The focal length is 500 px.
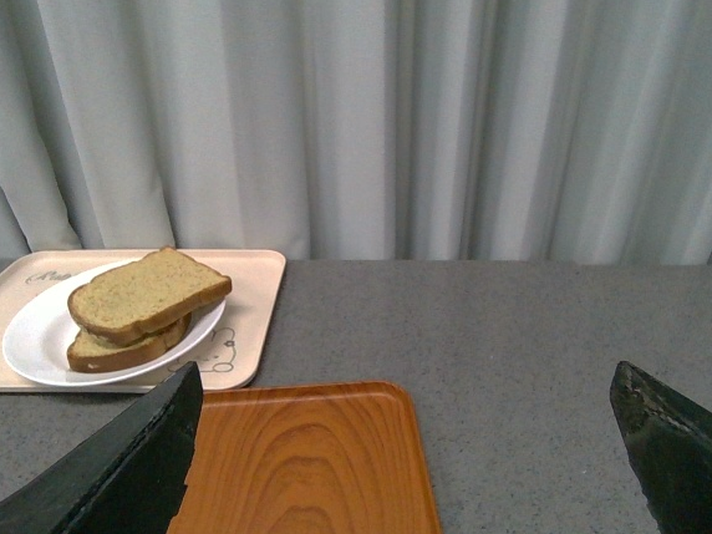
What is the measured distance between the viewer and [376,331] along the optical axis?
0.563 meters

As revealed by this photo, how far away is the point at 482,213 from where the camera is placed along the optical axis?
703mm

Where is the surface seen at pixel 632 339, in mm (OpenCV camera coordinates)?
(308, 80, 548)

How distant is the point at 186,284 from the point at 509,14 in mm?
481

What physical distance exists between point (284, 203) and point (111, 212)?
0.758 feet

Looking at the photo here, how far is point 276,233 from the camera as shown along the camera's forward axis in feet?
2.255

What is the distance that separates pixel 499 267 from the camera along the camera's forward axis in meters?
0.688

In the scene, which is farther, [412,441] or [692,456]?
[412,441]

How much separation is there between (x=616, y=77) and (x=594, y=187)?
0.464ft

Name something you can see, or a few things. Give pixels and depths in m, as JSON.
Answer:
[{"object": "plate", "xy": [40, 339], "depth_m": 0.540}]

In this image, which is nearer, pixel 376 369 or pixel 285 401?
pixel 285 401

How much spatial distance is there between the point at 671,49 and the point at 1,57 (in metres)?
0.762

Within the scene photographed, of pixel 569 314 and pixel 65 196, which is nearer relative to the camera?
pixel 569 314

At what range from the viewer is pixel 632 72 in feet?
1.922

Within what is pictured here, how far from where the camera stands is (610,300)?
615 millimetres

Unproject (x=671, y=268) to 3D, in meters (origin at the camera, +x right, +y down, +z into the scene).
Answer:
(0.435, 0.002, 0.678)

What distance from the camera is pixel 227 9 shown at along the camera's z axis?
20.70 inches

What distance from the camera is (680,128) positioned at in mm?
632
